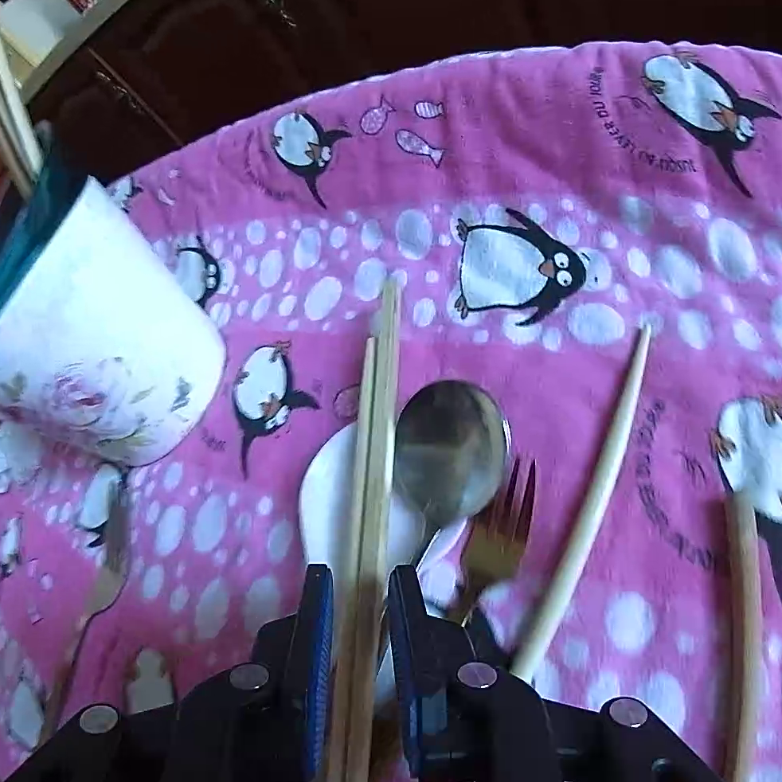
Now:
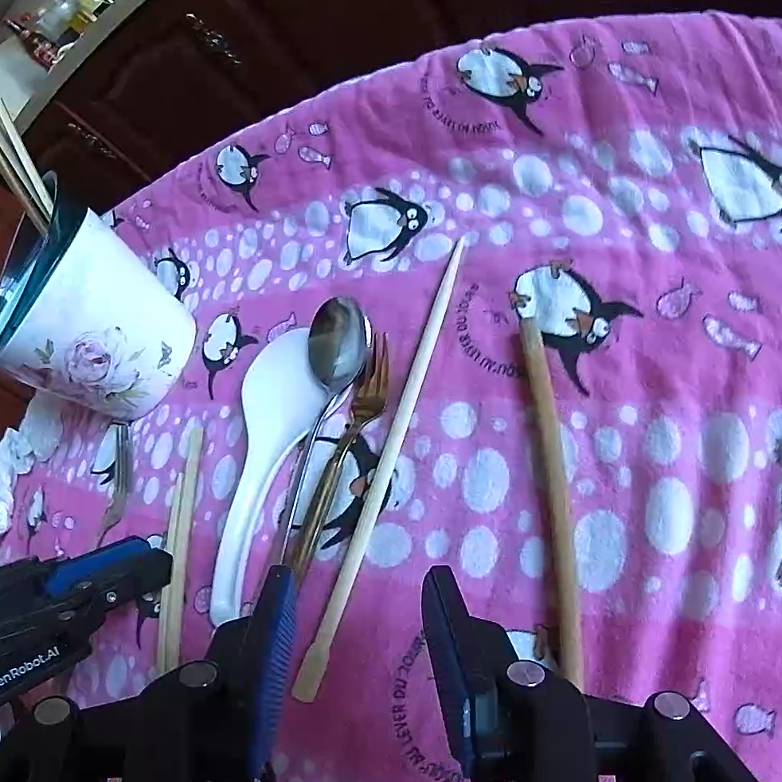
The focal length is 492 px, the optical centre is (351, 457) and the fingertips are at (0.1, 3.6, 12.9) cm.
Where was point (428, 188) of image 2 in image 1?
[584, 227]
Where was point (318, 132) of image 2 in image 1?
[429, 114]
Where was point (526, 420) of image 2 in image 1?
[718, 640]
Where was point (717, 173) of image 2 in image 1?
out of view
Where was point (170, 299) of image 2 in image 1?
[191, 310]
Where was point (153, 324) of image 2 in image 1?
[168, 351]
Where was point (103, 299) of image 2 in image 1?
[99, 315]
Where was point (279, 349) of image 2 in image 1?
[357, 436]
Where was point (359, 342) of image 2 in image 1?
[500, 472]
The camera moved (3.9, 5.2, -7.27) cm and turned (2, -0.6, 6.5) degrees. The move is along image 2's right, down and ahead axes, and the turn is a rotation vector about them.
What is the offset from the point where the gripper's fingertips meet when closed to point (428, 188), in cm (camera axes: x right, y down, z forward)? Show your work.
Match in image 1: (584, 227)
Lens distortion: too large to triangulate
Depth ≈ 23.1 cm
Right of the camera ≈ 4.1 cm
Down from the camera ≈ -14.3 cm
From the fingertips = (right, down, depth) - fingertips = (4.1, -14.3, 23.1) - (0.1, 3.6, 12.9) = (4.0, -17.9, 10.2) cm
Between the fingers? no
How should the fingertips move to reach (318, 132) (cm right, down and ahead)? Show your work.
Match in image 1: (429, 114)
Lens distortion: too large to triangulate
Depth ≈ 25.4 cm
Right of the camera ≈ -2.0 cm
Down from the camera ≈ -20.0 cm
From the fingertips = (right, down, depth) - fingertips = (-2.0, -20.0, 25.4) - (0.1, 3.6, 12.9) = (-2.1, -23.6, 12.5) cm
Between the fingers? no
